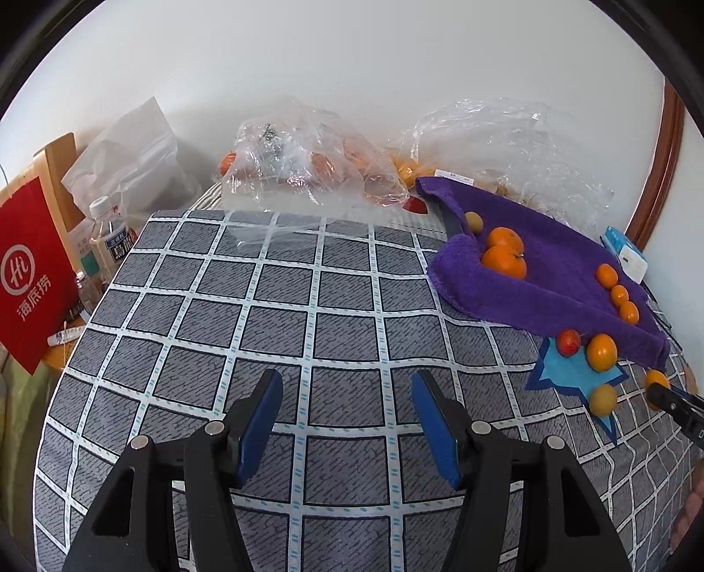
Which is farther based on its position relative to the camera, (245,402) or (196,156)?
(196,156)

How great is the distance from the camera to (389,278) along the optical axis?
0.653 ft

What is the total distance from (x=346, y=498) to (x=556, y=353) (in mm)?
190

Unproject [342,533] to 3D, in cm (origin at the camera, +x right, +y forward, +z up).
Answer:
(-0.2, 8.4, -9.6)

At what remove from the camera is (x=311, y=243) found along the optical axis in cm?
21.1

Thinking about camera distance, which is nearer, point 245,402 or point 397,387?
point 245,402

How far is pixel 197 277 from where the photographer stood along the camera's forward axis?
17.3 centimetres

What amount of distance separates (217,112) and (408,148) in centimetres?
33.4

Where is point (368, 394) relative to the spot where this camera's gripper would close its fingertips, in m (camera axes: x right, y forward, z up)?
(0.011, 0.004, -0.011)

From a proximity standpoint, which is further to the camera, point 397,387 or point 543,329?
point 543,329

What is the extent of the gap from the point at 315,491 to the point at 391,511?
35mm

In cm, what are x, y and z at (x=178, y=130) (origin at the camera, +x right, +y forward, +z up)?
(-31.9, 35.5, 32.9)

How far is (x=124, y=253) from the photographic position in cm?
24.4

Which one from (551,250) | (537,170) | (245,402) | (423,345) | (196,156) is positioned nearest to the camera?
(245,402)

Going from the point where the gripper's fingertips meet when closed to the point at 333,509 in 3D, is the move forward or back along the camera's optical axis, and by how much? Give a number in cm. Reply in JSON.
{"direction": "back", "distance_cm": 3.9}

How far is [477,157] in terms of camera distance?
0.346m

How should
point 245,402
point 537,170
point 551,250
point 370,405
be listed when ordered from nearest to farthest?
point 245,402 → point 370,405 → point 551,250 → point 537,170

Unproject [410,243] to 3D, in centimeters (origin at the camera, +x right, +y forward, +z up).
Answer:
(5.6, 23.4, 5.5)

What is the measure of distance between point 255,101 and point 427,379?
474 mm

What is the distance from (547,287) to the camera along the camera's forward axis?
22.3 cm

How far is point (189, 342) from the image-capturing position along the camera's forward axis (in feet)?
0.454

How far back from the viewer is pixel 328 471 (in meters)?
0.104

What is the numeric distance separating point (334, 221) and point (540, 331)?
0.659ft

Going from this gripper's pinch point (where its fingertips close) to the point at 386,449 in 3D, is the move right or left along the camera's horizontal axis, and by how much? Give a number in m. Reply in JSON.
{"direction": "right", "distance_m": 0.019}

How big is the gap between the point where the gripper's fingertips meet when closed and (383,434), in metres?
0.034

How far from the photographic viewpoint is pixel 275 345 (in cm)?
14.8

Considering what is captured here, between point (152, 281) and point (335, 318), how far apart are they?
0.460ft
